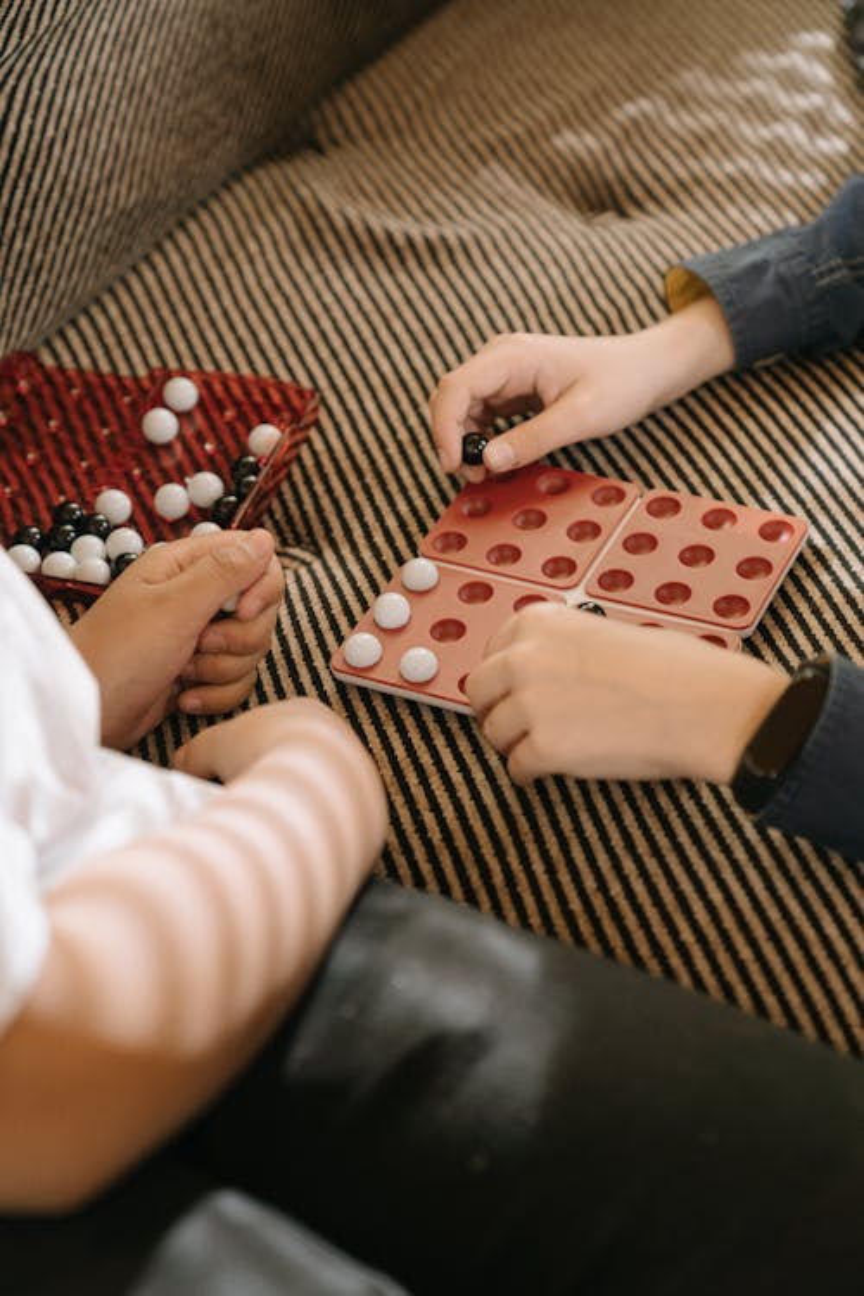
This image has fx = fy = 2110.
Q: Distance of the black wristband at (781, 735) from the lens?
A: About 68.9 centimeters.
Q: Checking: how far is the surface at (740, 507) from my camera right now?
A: Somewhere near 83.3 centimeters.
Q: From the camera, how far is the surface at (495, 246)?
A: Somewhere near 100.8 centimeters.
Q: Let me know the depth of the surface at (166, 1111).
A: Depth: 59.8 centimeters.
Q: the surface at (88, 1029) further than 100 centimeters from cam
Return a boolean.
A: False
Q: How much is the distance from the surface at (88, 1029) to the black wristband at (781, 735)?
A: About 24.7 centimeters.
